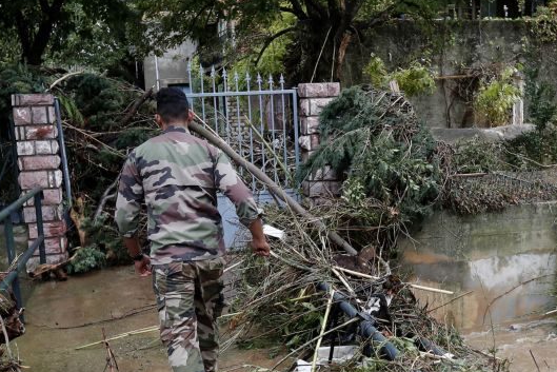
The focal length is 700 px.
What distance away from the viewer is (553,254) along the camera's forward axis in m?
7.15

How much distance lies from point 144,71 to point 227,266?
13.4 m

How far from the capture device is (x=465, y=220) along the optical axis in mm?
6759

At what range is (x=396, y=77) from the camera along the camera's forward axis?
13.3 metres

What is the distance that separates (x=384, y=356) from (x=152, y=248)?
1.35 metres

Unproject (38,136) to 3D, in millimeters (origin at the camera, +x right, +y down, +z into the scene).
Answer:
(-2384, -492, 6876)

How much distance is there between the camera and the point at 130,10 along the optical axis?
31.4ft

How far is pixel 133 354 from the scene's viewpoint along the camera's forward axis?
15.4 feet

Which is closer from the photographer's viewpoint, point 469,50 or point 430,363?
point 430,363

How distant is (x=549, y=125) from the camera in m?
11.5

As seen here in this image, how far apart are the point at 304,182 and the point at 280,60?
570 cm

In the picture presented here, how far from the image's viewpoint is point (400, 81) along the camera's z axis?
1323 cm

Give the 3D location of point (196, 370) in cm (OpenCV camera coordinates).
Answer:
(-41, 92, 345)

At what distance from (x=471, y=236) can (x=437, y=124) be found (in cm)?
846

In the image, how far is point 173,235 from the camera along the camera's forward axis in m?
3.57

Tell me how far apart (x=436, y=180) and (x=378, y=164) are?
24.2 inches

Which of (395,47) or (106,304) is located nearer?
(106,304)

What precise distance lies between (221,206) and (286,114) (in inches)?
98.5

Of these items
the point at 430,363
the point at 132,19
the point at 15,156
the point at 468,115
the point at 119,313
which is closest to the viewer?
the point at 430,363

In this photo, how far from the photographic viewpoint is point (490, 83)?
1432 cm

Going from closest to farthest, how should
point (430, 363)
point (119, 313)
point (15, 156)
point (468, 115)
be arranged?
1. point (430, 363)
2. point (119, 313)
3. point (15, 156)
4. point (468, 115)

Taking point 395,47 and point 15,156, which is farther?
point 395,47

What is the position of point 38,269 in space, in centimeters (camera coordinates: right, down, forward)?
(-233, 80, 664)
